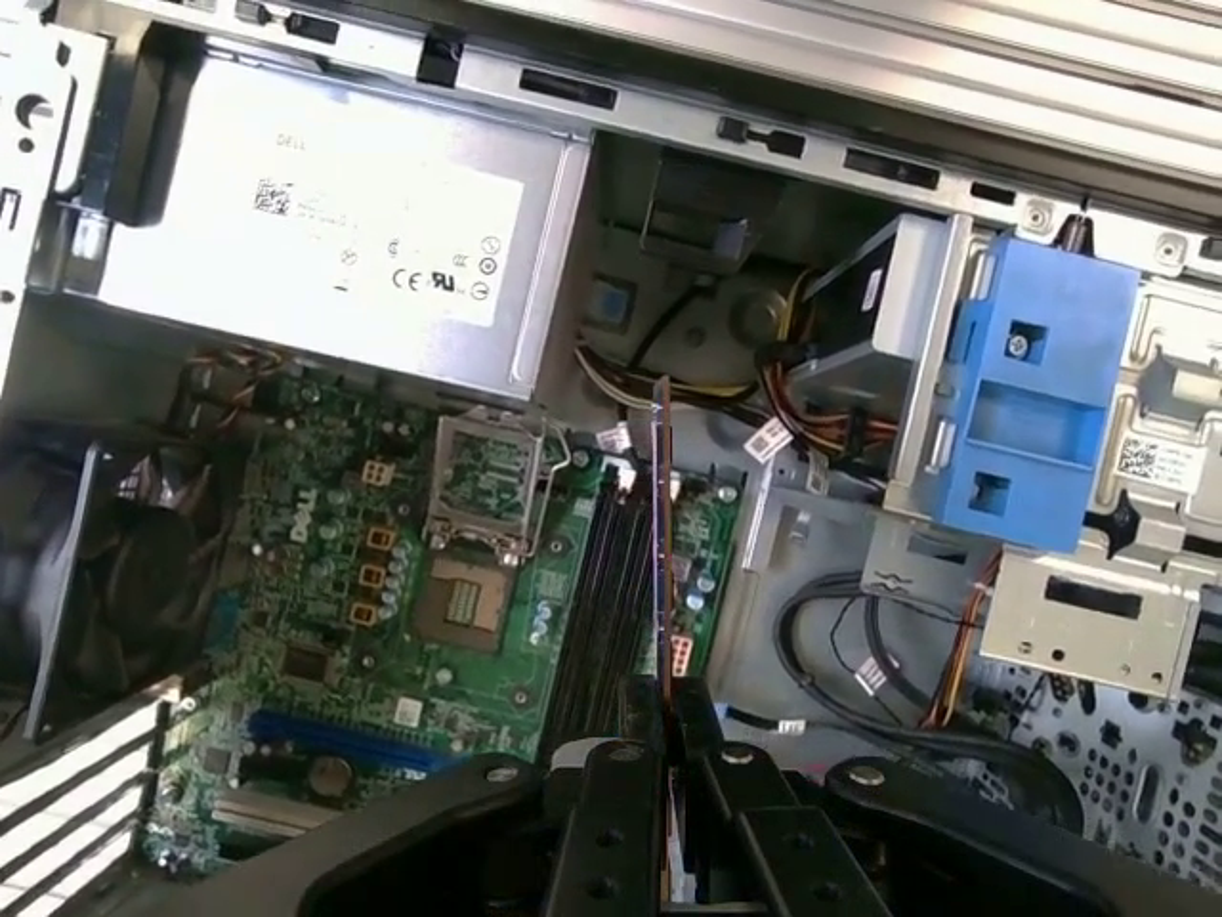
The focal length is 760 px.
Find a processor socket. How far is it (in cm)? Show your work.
Position in the image: (476, 570)
Endpoints: (453, 644), (475, 543)
Size in pixels = √((475 - 453)² + (644 - 543)²) = 103 px
Actual size ≈ 4.9 cm
Depth = focal length × actual size / size in pixels = 760 × 4.9 / 103 = 36.2 cm
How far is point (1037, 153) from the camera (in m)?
0.202
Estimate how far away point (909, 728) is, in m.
0.346
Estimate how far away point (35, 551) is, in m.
0.221
